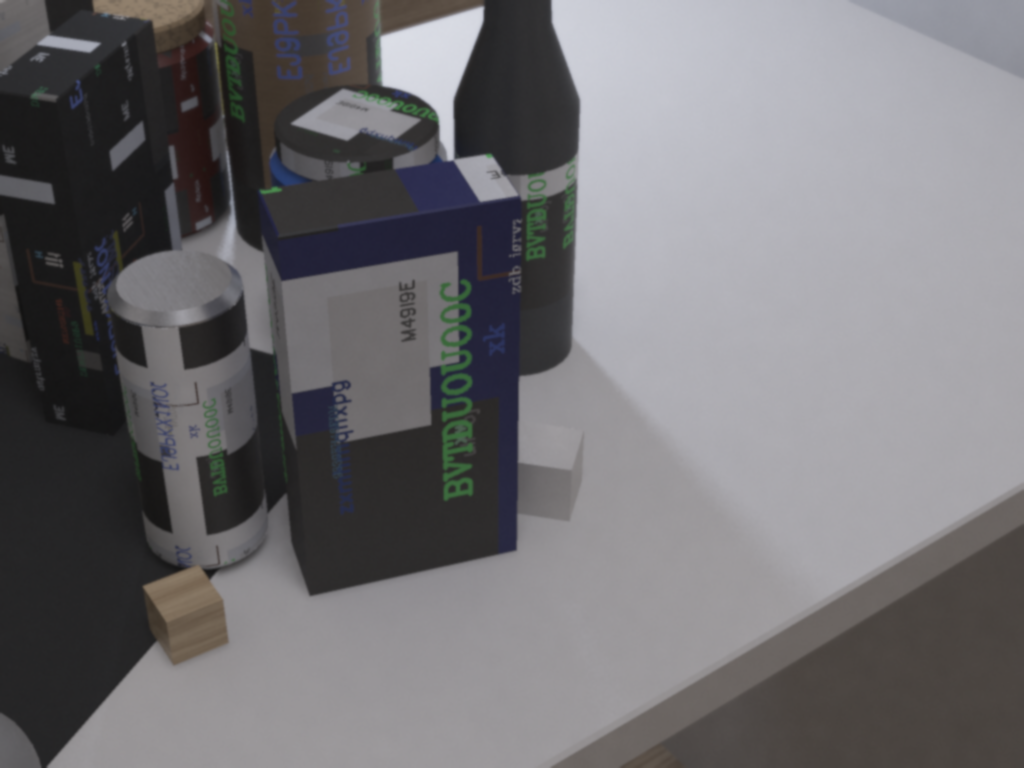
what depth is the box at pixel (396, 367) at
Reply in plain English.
The depth of the box at pixel (396, 367) is 64.3 cm.

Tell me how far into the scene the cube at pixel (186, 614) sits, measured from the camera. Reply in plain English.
Along the camera's viewing axis, the cube at pixel (186, 614) is 65.3 cm out.

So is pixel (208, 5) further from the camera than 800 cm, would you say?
no

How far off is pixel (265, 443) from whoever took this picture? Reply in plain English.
From where the picture was taken, pixel (265, 443) is about 78.1 cm away.

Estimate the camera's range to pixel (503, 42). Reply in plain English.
The image puts pixel (503, 42) at a depth of 73.7 cm.

